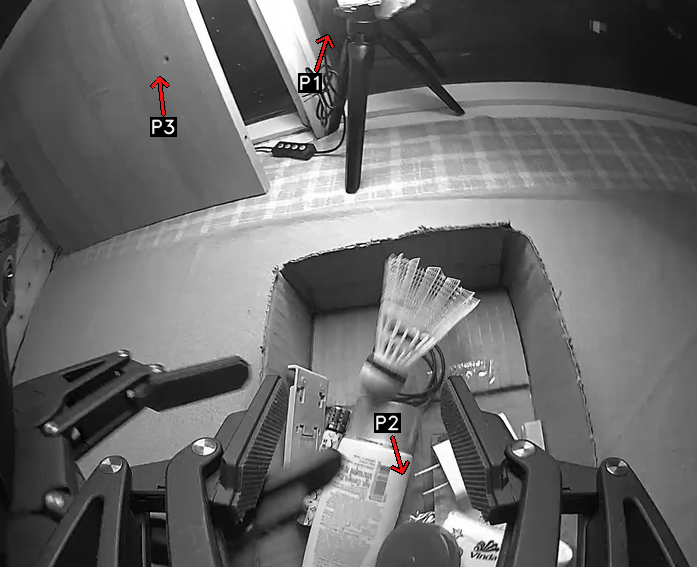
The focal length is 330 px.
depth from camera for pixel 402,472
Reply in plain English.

Seen from the camera, pixel 402,472 lies at a depth of 16.6cm.

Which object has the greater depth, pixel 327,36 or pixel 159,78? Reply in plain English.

Of pixel 327,36 and pixel 159,78, the one with the larger depth is pixel 327,36.

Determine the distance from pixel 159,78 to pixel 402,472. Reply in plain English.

Straight-line distance, pixel 159,78 to pixel 402,472: 43.7cm.

